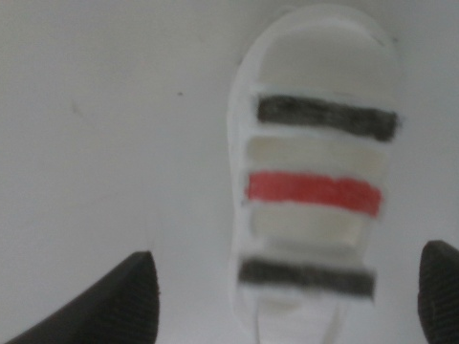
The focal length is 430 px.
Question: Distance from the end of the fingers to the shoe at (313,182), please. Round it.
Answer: That's about 0.03 metres.

